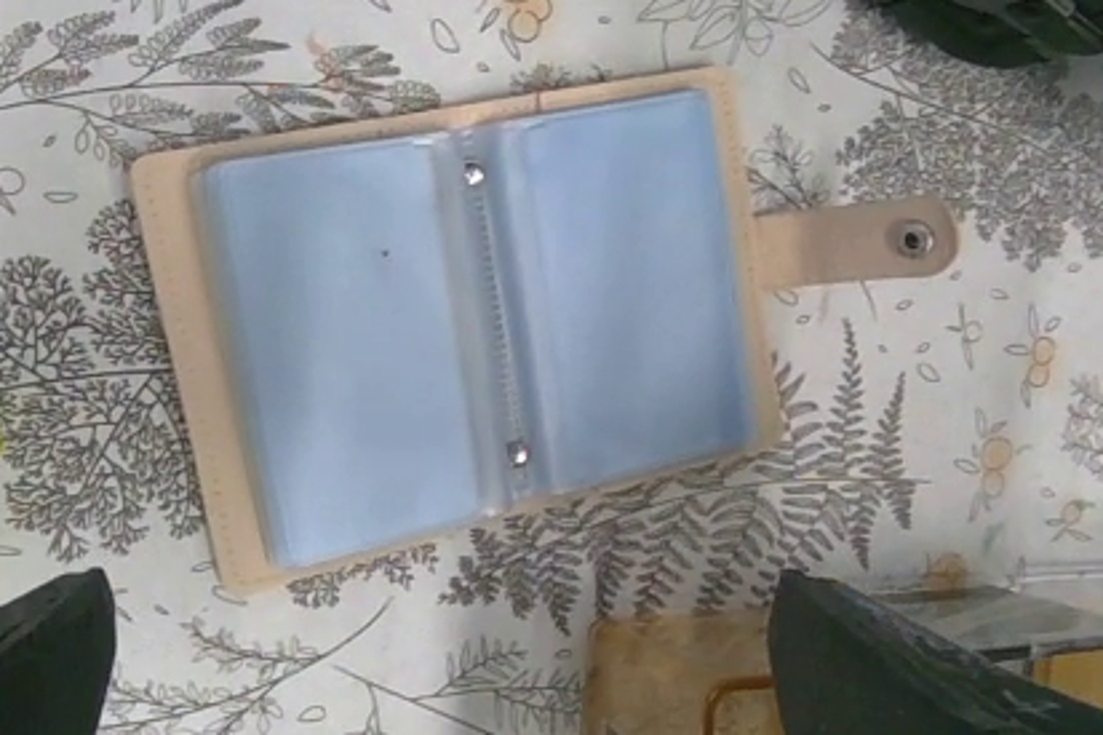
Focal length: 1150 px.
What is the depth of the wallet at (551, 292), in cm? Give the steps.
Actual span ~ 20.0 cm
Opposite edges: (177, 377), (943, 205)
Span in pixels = sqrt((943 - 177)**2 + (377 - 205)**2) = 785 px
Distance from the camera = focal length * actual span / span in pixels = 1150 * 20.0 / 785 = 29.3 cm
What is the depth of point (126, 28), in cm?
25.0
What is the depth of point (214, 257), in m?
0.255
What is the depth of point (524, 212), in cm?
28.1
